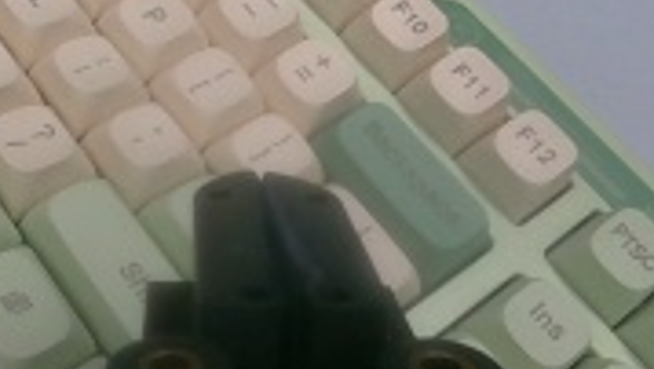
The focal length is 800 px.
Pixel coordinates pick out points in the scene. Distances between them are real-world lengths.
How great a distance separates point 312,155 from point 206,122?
2.1 centimetres

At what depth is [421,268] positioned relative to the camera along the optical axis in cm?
15.0

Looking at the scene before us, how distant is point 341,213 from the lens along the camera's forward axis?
100 millimetres

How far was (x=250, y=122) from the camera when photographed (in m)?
0.154

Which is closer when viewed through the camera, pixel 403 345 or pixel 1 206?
pixel 403 345

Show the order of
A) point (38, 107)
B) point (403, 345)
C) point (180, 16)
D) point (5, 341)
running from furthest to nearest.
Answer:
1. point (180, 16)
2. point (38, 107)
3. point (5, 341)
4. point (403, 345)

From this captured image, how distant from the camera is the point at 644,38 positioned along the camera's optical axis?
27.6cm

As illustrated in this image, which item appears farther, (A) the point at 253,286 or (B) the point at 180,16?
(B) the point at 180,16

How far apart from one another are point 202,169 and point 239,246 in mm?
59

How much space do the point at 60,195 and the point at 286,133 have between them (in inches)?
1.81

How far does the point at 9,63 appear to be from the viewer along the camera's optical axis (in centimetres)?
14.2

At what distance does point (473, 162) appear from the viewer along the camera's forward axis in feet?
0.550

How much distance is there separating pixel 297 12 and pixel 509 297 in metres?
0.071

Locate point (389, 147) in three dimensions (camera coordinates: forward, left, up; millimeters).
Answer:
(158, -11, 7)

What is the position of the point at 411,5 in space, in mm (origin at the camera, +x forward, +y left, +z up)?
(177, -17, 38)

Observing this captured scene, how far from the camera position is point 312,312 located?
0.079 m

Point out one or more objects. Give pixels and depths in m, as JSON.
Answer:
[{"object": "large green key", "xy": [403, 195], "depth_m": 0.153}]

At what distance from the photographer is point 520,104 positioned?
0.182 meters
